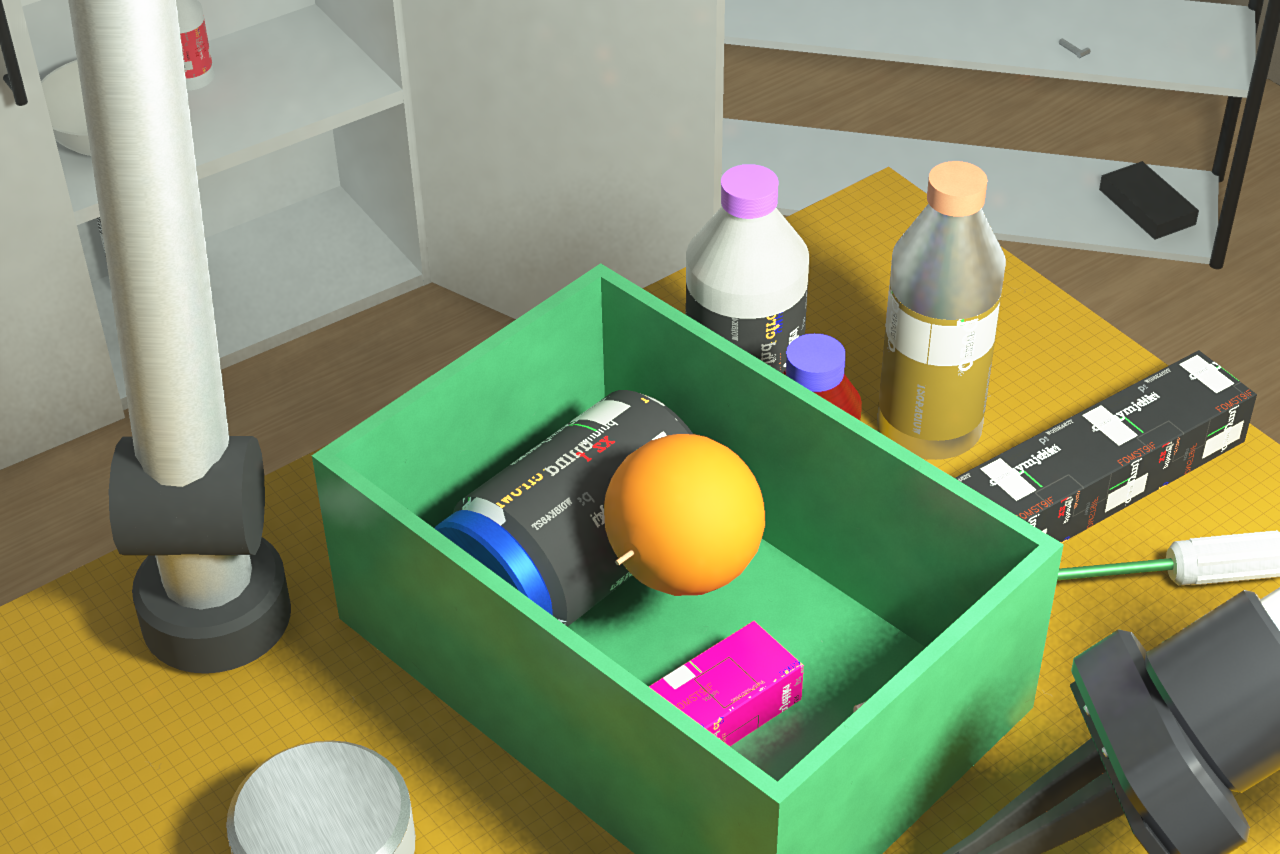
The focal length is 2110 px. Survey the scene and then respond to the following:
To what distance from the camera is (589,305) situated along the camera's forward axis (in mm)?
1122

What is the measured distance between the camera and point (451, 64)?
2.148 metres

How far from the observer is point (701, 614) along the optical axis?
3.609 ft

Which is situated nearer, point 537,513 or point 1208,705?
point 1208,705

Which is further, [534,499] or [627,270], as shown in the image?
[627,270]

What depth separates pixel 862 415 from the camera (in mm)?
1212

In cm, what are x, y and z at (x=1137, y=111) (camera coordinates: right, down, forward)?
(61.8, -39.2, 261.5)

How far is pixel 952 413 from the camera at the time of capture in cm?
116.1

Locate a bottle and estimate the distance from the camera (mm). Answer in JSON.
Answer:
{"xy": [942, 319], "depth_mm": 1113}

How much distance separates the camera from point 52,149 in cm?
198.8

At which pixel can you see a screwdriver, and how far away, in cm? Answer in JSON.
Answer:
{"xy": [1202, 560], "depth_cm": 109.7}

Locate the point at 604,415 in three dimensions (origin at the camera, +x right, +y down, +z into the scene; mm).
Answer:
(-18, -6, 1091)

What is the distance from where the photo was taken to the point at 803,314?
1.151 meters

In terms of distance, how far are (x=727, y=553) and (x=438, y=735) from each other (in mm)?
176

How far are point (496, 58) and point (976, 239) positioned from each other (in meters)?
1.092

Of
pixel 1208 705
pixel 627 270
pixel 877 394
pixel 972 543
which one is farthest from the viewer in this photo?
pixel 627 270

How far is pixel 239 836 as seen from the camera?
96.4 centimetres

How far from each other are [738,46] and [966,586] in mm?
1792

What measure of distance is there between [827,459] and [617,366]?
0.493 feet
